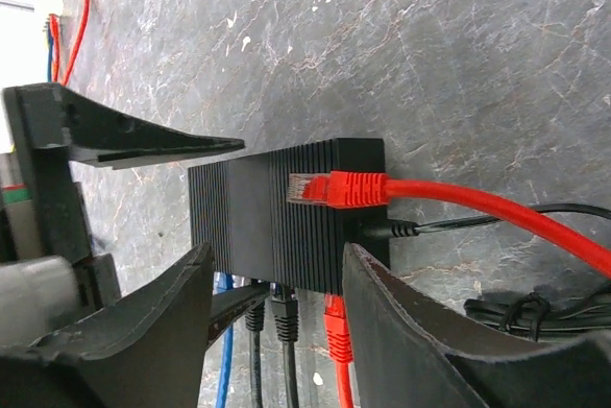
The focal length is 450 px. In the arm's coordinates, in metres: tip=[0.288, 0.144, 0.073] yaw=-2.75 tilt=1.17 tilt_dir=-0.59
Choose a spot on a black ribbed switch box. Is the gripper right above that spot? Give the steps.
Black ribbed switch box: at (278, 240)
Going straight down, the gripper lands at: (393, 240)
Offset right in the picture ≈ -0.054 m
Offset up in the picture ≈ -0.003 m
Picture right, in the arm's axes = (cos(yaw), sin(yaw)) = (cos(-2.75), sin(-2.75)) = (-0.924, -0.382)
Picture up, in the arm's axes = (-sin(yaw), cos(yaw)) = (0.382, -0.924)
Move = offset right × picture right + offset up × picture up = -0.054 × (-0.924, -0.382) + (-0.003) × (0.382, -0.924) = (0.049, 0.023) m
New position = tip + move = (0.288, 0.144) + (0.049, 0.023) = (0.337, 0.167) m
Distance to move = √(0.049² + 0.023²) = 0.054 m
Lined up (within 0.02 m)? 0.054 ≥ 0.02, so no
